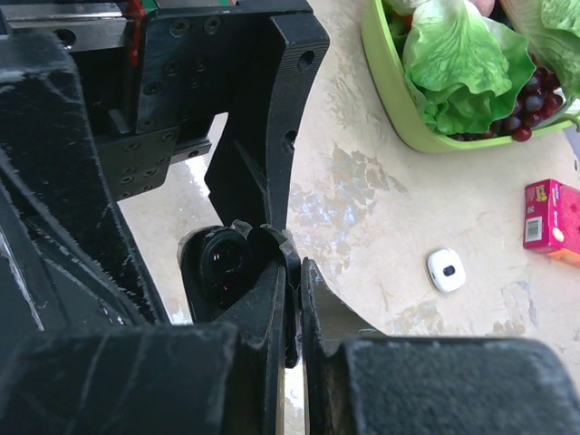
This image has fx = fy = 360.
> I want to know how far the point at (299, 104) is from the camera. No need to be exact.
0.13 metres, roughly.
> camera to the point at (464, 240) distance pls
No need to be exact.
Roughly 0.50 metres from the viewpoint.
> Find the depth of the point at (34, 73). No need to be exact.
Close to 0.07 metres.
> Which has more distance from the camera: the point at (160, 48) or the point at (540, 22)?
My answer is the point at (540, 22).
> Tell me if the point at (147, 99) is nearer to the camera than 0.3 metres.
yes
